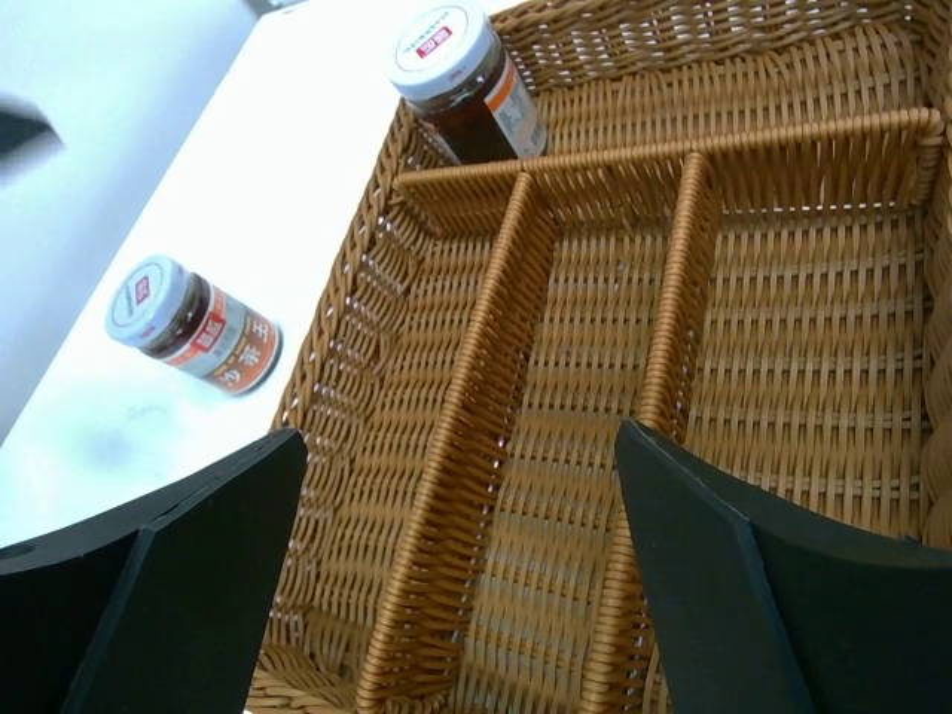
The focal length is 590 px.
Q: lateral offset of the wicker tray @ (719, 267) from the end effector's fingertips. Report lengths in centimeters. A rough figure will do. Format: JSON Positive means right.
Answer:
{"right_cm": 12}
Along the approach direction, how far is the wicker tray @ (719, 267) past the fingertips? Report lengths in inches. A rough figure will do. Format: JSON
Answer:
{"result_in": 5}
